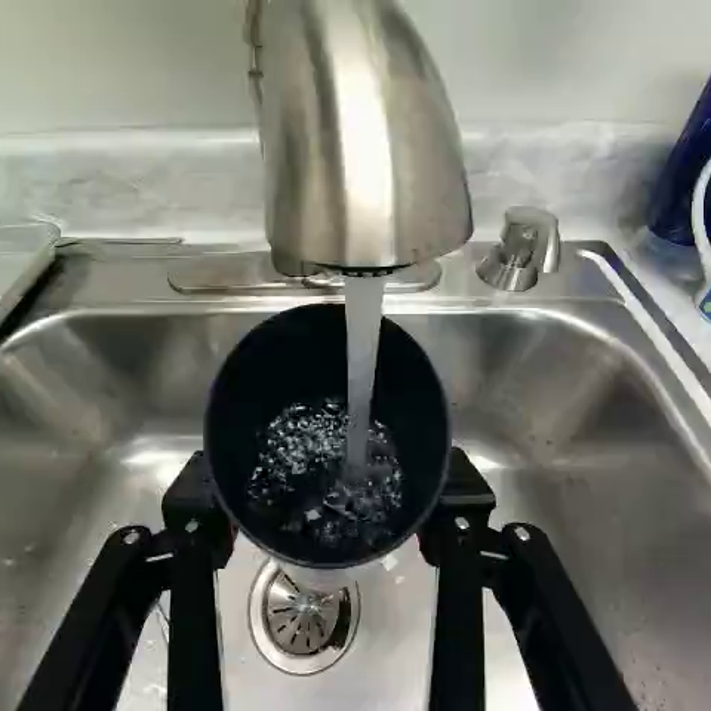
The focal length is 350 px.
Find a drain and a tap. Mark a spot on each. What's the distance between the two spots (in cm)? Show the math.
Drain: pixel (304, 628), depth ~ 35.0 cm
Tap: pixel (366, 196), depth ~ 7.7 cm
Difference in the image plane ~ 29.5 cm
Depth difference = 35.0 - 7.7 = 27.3 cm
Straight-line distance = sqrt(difference in the image plane**2 + depth difference**2) = sqrt(29.5**2 + 27.3**2) = 40.2 cm
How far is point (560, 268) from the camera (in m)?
0.34
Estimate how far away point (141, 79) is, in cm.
31.1
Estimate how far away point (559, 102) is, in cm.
31.9
